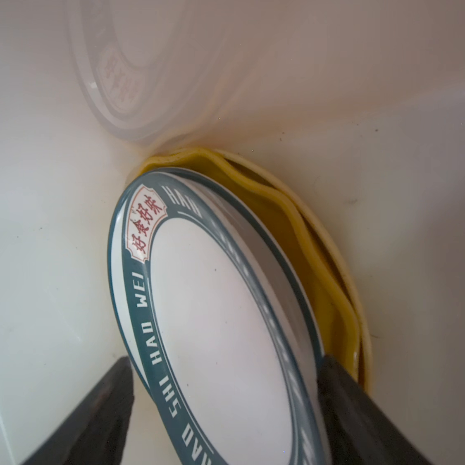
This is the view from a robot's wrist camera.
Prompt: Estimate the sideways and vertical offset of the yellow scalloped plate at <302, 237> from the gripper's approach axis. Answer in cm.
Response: right: 3.4 centimetres; up: 2.7 centimetres

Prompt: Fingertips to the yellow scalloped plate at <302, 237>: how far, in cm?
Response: 5.7 centimetres

